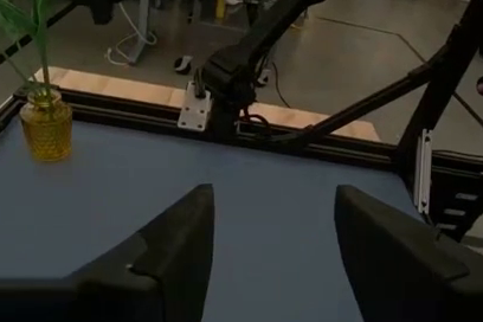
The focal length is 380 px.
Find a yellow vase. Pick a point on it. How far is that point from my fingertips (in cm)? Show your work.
Where the fingertips would meet: at (280, 205), depth ≈ 11.0 cm
Yellow vase: at (46, 111), depth ≈ 56.1 cm
Forward = object depth − fingertip depth = 56.1 − 11.0 = 45.1 cm
Right of the fingertips ≈ -30.2 cm
Down from the fingertips ≈ -5.8 cm
Distance = √(forward² + right² + down²) = √(45.1² + (-30.2)² + (-5.8)²) = 54.6 cm
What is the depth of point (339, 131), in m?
0.826
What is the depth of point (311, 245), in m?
0.559
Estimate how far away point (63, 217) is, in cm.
51.3
